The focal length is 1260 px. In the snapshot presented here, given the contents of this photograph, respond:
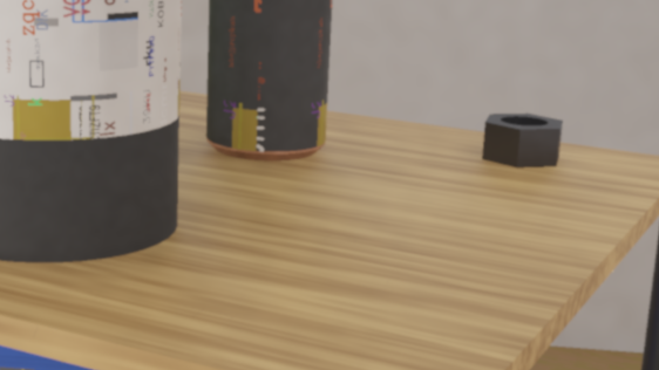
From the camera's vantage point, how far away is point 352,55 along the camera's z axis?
275.1cm

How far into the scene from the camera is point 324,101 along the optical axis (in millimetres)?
544

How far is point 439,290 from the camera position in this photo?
387 millimetres

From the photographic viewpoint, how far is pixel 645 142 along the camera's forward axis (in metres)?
2.754

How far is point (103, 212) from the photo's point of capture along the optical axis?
0.396 m

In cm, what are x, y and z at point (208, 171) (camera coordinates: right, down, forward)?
(-5.0, -0.6, 51.4)

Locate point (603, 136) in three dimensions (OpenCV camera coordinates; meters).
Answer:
(0.591, -0.105, 2.757)

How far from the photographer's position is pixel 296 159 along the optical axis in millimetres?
541

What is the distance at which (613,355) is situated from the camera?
2.851 metres

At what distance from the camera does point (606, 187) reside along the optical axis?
0.519 meters
